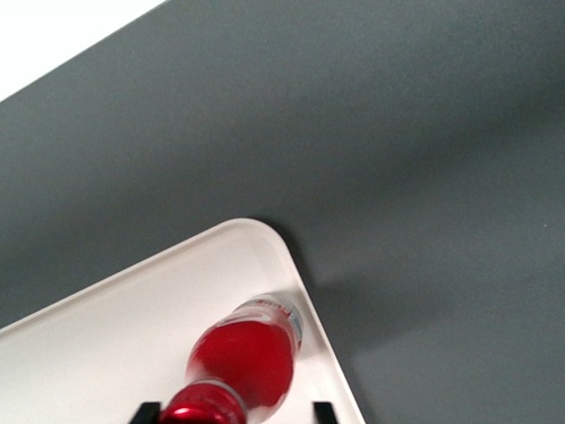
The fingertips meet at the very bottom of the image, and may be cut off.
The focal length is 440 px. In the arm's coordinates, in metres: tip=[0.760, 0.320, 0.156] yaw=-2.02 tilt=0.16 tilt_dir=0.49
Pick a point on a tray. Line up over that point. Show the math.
Tray: at (61, 363)
Going straight down, the gripper lands at: (231, 422)
Gap right in the image ≈ -0.166 m
Gap up in the image ≈ -0.020 m (measured in the arm's xy plane; from this camera angle, the point appears above the landing spot)
Image right, in the arm's axes = (cos(yaw), sin(yaw)) = (cos(-2.02), sin(-2.02)) = (-0.434, -0.901)
Image up, in the arm's axes = (-sin(yaw), cos(yaw)) = (0.901, -0.434)
Move = gap right · image right + gap up · image up = -0.166 · (-0.434, -0.901) + (-0.020) · (0.901, -0.434) = (0.054, 0.158) m
New position = tip + move = (0.760, 0.320) + (0.054, 0.158) = (0.814, 0.478) m
Distance to move = √(0.054² + 0.158²) = 0.167 m
Lined up already (within 0.02 m)? 0.167 ≥ 0.02, so no
